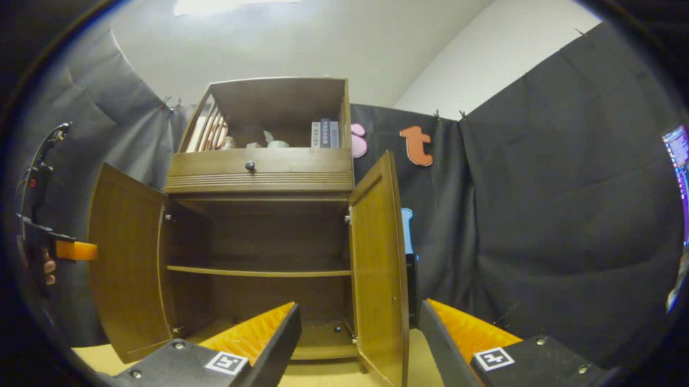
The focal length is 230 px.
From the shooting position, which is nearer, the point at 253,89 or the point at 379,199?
the point at 379,199

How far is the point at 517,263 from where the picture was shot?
0.741 m

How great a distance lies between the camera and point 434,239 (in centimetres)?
101.3

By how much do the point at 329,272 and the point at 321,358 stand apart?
313mm

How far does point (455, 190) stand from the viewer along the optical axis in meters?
1.099

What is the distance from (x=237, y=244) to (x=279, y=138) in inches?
24.12

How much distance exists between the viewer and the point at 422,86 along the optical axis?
2081 mm

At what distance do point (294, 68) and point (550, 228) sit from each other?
264.8 centimetres

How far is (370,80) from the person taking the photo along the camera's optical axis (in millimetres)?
2372

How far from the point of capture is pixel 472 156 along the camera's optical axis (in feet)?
3.877

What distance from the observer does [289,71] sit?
7.027 feet

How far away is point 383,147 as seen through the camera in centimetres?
119.2

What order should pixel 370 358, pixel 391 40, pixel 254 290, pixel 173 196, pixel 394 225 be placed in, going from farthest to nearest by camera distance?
pixel 391 40 → pixel 254 290 → pixel 173 196 → pixel 370 358 → pixel 394 225

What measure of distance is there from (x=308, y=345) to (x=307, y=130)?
1081 mm

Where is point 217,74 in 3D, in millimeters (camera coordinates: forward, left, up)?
(1958, 1447, 1555)

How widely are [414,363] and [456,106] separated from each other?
5.951 feet

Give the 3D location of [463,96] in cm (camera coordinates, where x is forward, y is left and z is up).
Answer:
(142.2, -88.2, 86.7)

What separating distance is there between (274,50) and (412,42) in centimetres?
138.7

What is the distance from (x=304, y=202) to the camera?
2.040ft

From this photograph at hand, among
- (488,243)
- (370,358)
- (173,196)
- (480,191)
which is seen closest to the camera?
(370,358)

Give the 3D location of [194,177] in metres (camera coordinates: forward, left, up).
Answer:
(0.556, 0.435, 0.060)

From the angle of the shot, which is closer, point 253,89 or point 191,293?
point 191,293

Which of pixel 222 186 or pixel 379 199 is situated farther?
pixel 222 186
